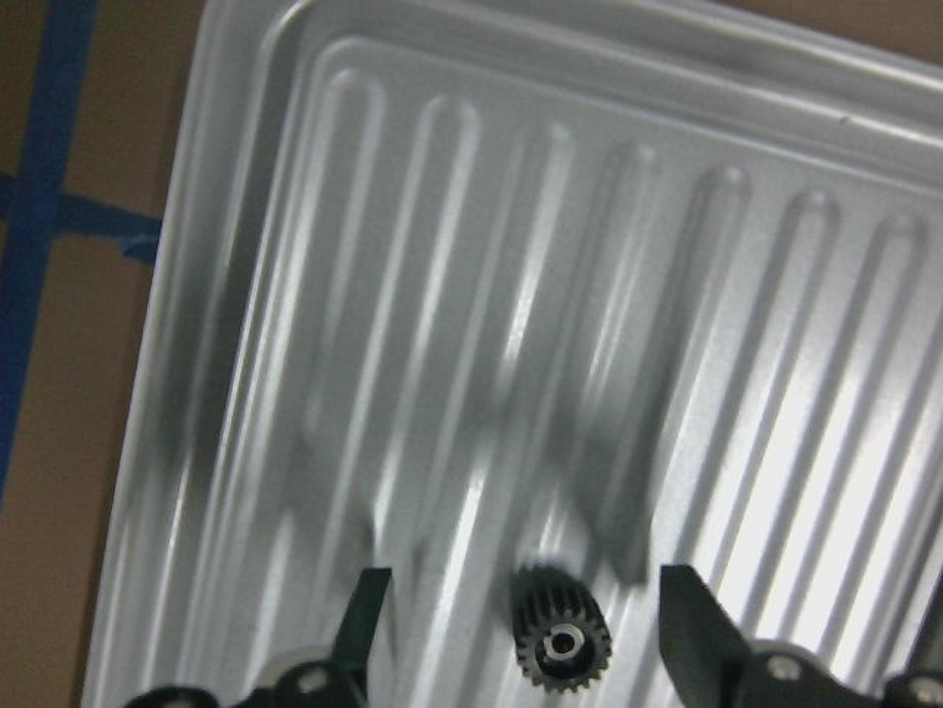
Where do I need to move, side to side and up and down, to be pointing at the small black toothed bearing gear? Right 0.8cm / down 0.5cm.
